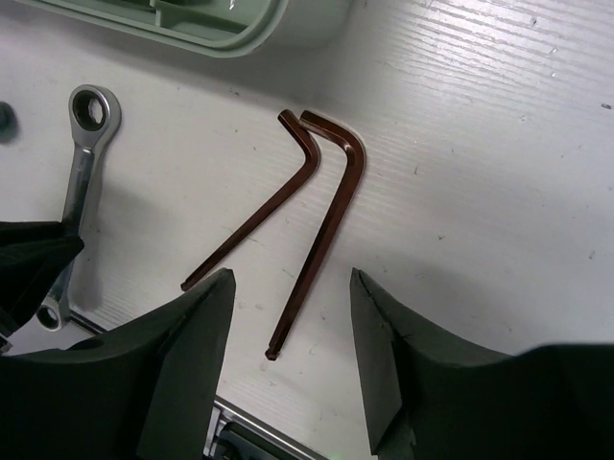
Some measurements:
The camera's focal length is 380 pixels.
Estimate the distance from the camera to the spot at pixel (129, 189).
Answer: About 29.2 centimetres
Using depth, how far is the spot at pixel (333, 150) from the spot at pixel (129, 189)?
Answer: About 16.9 centimetres
Of the two, the spot at pixel (324, 322) and the spot at pixel (333, 150), which one is farther back?
Answer: The spot at pixel (324, 322)
Which has more distance from the camera: the spot at pixel (348, 63) or the spot at pixel (218, 226)?
Answer: The spot at pixel (218, 226)
Find the depth of the spot at pixel (90, 120).
Answer: About 28.3 centimetres
How far is the spot at pixel (348, 63) located from the spot at pixel (560, 197)?
Answer: About 13.2 centimetres
